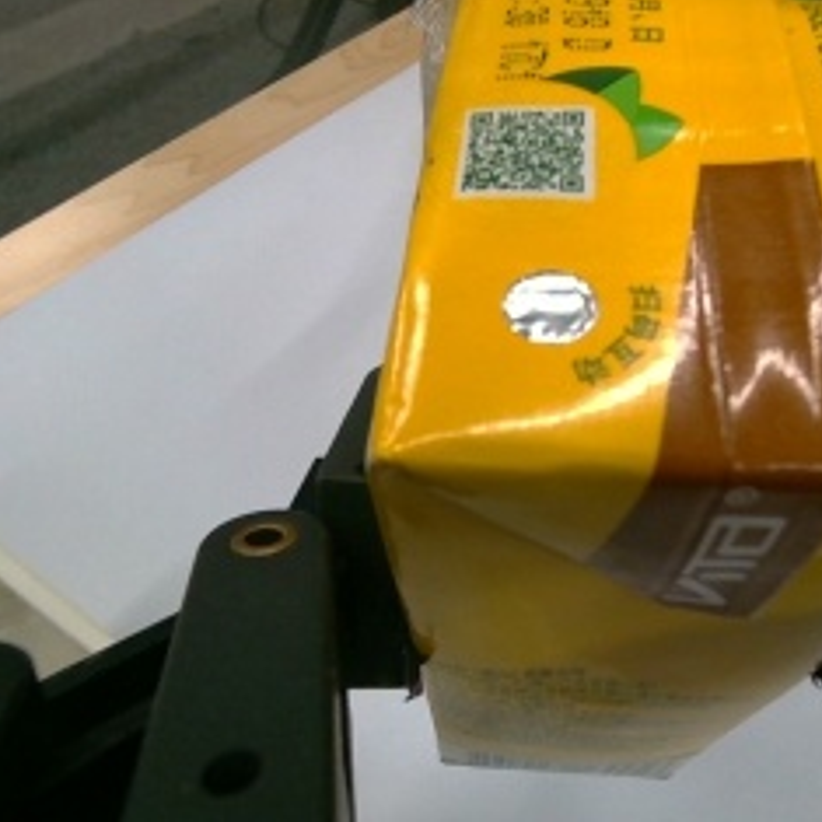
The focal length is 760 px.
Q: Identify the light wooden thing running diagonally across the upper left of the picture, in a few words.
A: Wooden edge of the white surface
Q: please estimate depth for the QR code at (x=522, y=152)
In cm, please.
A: Its depth is about 6.5 centimeters.
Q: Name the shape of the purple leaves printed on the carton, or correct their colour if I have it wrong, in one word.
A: Green
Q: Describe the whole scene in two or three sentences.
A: A black gripper is next to a shiny yellow drink carton with a brown band, printed leaves and Chinese text. Behind and below it is a white surface with a light wooden edge. A dark grey area is visible beyond the edge at the top left.
